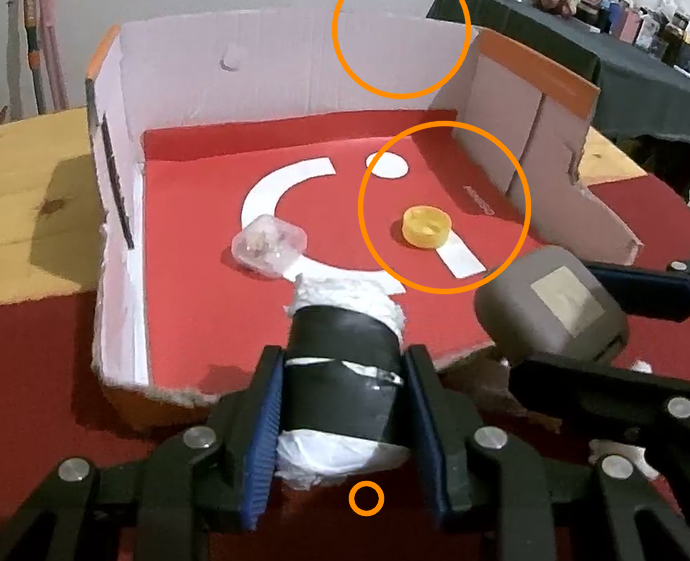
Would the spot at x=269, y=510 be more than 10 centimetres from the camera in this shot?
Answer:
yep
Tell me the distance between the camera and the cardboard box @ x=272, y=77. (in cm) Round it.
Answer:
28 centimetres
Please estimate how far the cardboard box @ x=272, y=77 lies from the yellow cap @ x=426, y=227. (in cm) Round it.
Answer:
15 centimetres
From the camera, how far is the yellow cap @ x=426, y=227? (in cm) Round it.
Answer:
26 centimetres
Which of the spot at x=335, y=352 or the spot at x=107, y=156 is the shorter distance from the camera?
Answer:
the spot at x=335, y=352
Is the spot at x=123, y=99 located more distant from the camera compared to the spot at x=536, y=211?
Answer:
nope
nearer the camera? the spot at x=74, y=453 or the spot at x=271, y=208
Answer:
the spot at x=74, y=453
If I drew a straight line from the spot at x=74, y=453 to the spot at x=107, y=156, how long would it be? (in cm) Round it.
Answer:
14 centimetres
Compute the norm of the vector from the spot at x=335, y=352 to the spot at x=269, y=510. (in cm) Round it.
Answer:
9 centimetres
